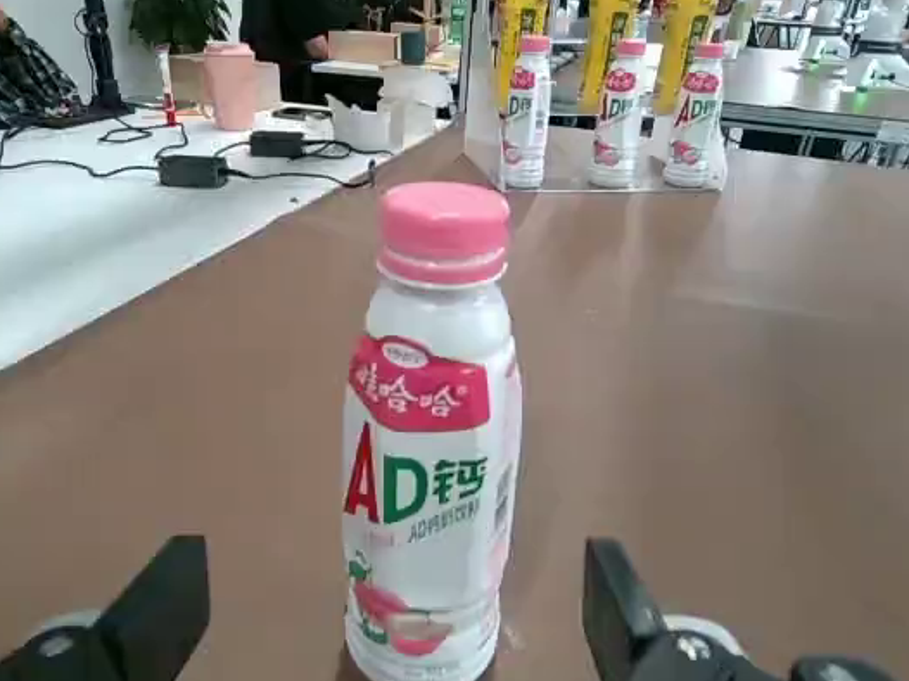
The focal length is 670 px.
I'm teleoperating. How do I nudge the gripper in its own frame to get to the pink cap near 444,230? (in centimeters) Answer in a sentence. The TCP reaches the pink cap near 444,230 after a tool-frame translation of 1.0 centimeters right, 7.4 centimeters up and 4.4 centimeters forward.
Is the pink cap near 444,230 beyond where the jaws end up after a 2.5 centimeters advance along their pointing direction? yes
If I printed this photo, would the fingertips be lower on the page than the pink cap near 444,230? Yes.
